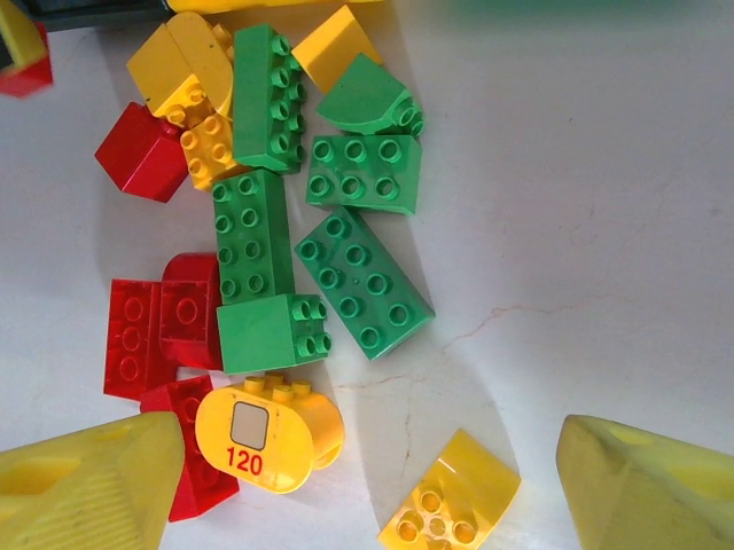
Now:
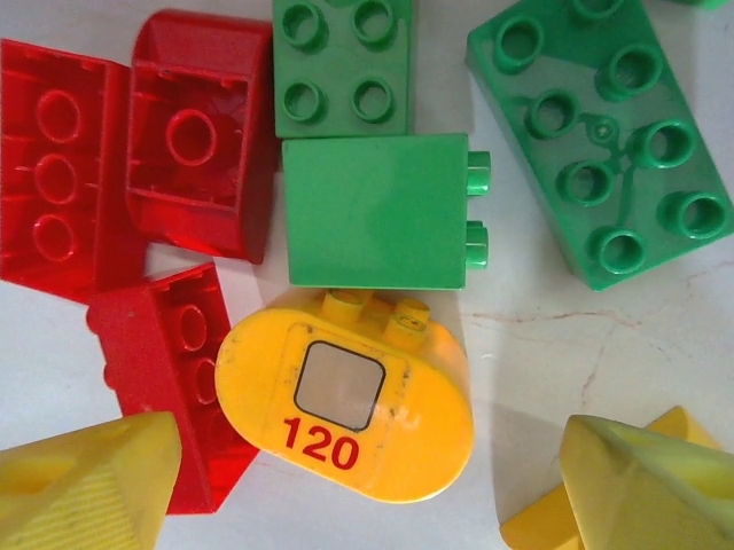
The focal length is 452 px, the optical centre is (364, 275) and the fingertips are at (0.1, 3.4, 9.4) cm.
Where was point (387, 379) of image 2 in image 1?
[270, 417]
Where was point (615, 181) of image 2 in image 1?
[362, 304]
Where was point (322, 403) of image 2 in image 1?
[243, 437]
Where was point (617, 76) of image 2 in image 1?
[348, 258]
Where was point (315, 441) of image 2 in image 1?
[242, 460]
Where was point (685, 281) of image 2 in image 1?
[441, 350]
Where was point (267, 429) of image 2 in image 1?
[219, 456]
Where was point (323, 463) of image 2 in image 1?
[247, 472]
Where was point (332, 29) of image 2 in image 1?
[238, 255]
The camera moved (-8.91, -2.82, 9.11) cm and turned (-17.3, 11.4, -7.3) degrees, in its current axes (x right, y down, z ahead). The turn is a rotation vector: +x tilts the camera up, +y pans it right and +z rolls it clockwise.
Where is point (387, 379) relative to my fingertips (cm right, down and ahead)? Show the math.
Same point in image 1: (270, 417)
Lens distortion: small
Without the rotation = (270, 417) rotated by (17.3, -11.4, 7.3) degrees = (168, 261)
Shift in x = 168 − 387 = -219 px
Pixels from centre = 168 − 364 = -196 px
Depth = (focal length × move right − pixels from centre × move ahead) / shift = (452 × (-8.91) − (-196) × 9.11) / (-219) = (-4027.32 − (-1785.56)) / (-219) = -2241.76 / (-219) = 10.2 cm
Right of the camera = (x − centre x) × depth / focal length = (387 − 364) × 10.2 / 452 = 0.5 cm
Down from the camera = (y − centre y) × depth / focal length = (379 − 275) × 10.2 / 452 = 2.3 cm
From the fingertips = (right, down, depth) − fingertips = (0.5, 2.3, 10.2) − (0.1, 3.4, 9.4) = (0.4, -1.1, 0.8) cm
Between the fingers? maybe
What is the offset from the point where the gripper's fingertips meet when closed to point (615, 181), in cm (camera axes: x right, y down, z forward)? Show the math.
Same point in image 1: (362, 304)
Lens distortion: small
Without the rotation = (362, 304) rotated by (17.3, -11.4, 7.3) degrees = (274, 158)
Shift in x = 274 − 615 = -341 px
Pixels from centre = 274 − 364 = -90 px
Depth = (focal length × move right − pixels from centre × move ahead) / shift = (452 × (-8.91) − (-90) × 9.11) / (-341) = (-4027.32 − (-819.9)) / (-341) = -3207.42 / (-341) = 9.4 cm
Right of the camera = (x − centre x) × depth / focal length = (615 − 364) × 9.4 / 452 = 5.2 cm
Down from the camera = (y − centre y) × depth / focal length = (181 − 275) × 9.4 / 452 = -2.0 cm
From the fingertips = (right, down, depth) − fingertips = (5.2, -2.0, 9.4) − (0.1, 3.4, 9.4) = (5.1, -5.4, 0.0) cm
Between the fingers? no
